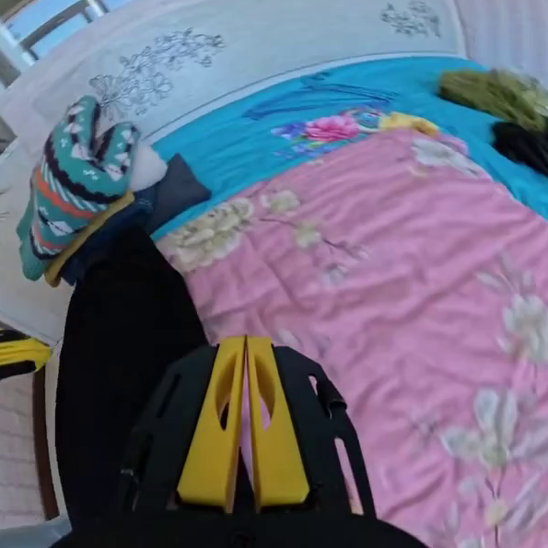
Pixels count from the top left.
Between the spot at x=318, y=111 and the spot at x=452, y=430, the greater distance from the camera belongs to the spot at x=318, y=111.
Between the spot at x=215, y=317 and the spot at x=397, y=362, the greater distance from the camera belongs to the spot at x=215, y=317.
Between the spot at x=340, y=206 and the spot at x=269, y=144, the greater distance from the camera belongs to the spot at x=269, y=144.
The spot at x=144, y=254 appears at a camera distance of 0.436 m.
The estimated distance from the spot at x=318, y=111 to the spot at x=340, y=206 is 0.486 m.
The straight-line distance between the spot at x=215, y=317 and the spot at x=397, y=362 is 0.265 m.
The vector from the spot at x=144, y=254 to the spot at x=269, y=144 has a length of 0.473 m.
